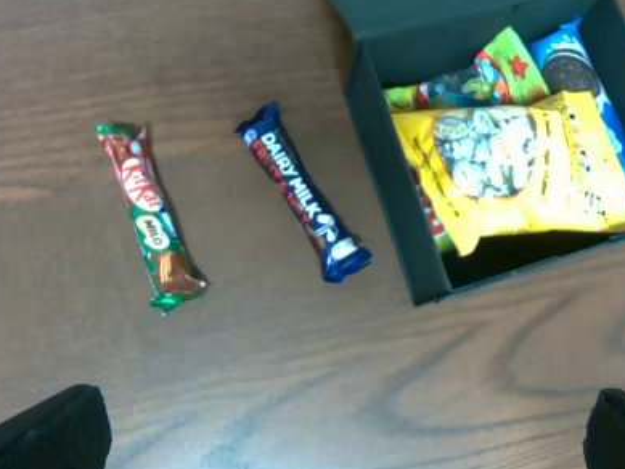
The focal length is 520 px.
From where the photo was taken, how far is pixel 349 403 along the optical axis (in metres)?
0.375

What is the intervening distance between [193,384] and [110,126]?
206 mm

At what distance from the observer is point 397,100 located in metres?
0.392

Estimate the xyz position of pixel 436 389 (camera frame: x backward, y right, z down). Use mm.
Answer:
(-379, 91, 114)

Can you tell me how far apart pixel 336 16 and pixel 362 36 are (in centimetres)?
10.8

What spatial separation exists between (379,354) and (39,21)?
0.375 meters

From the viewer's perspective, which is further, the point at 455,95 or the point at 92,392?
the point at 455,95

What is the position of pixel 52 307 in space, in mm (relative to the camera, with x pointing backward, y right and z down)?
(-380, -184, 52)

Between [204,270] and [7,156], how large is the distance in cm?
17.2

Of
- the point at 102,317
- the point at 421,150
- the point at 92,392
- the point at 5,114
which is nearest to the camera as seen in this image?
the point at 92,392

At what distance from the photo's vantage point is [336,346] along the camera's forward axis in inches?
15.06

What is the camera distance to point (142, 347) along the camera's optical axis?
37.7 cm

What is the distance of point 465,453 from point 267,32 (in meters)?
0.362

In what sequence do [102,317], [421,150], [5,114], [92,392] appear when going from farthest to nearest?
[5,114] > [102,317] > [421,150] > [92,392]

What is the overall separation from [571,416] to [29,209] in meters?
0.430

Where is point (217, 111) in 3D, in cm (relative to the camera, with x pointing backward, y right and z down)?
(-41.6, -7.4, -9.7)

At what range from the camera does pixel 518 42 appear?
38.6 cm

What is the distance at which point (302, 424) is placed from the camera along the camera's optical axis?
1.216 ft

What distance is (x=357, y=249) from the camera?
0.373 m

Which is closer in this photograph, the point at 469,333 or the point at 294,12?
the point at 469,333

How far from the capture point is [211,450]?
36.5 centimetres

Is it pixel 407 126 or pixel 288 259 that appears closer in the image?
pixel 407 126

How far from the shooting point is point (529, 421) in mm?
377
